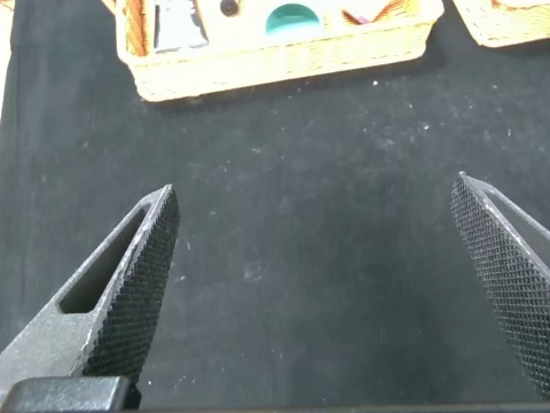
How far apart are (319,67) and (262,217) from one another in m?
0.221

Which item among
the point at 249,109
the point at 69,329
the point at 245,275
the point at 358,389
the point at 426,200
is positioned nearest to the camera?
the point at 69,329

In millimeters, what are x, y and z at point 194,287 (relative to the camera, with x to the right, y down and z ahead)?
(-82, 82, 380)

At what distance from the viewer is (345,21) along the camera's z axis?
1.732ft

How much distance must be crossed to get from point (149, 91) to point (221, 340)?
0.317 meters

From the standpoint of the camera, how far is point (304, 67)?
1.577 feet

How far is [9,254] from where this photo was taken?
40.0 cm

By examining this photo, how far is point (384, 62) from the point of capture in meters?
0.496

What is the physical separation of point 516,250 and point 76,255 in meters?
0.414

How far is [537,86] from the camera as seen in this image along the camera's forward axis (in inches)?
18.60

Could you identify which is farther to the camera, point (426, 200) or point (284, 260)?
point (426, 200)

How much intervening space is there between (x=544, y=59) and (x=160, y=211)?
1.943 feet

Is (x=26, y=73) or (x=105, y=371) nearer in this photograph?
(x=105, y=371)

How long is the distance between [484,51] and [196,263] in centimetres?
47.5

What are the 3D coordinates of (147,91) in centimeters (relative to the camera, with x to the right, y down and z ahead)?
(-16.2, -14.6, 47.4)

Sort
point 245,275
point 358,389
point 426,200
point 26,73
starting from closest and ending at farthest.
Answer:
point 358,389 < point 245,275 < point 426,200 < point 26,73

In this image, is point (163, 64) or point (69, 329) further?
point (163, 64)

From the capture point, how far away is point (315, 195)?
1.382 ft

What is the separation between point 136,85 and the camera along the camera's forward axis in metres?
0.465

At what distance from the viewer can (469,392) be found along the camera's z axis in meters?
0.332

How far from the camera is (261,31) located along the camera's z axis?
0.524 metres

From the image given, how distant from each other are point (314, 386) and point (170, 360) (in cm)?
13.7

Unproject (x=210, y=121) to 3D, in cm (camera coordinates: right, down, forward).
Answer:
(-8.1, -10.8, 47.0)
